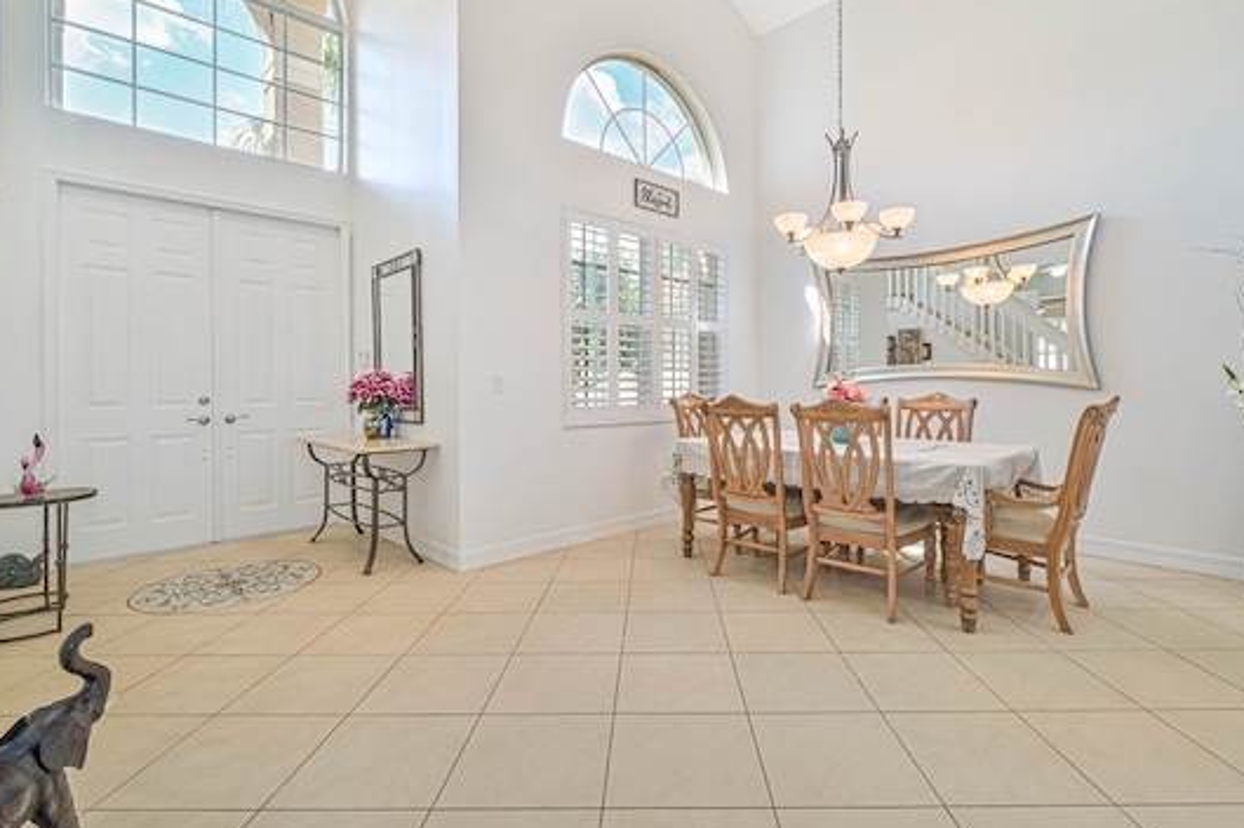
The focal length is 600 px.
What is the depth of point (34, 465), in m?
2.795
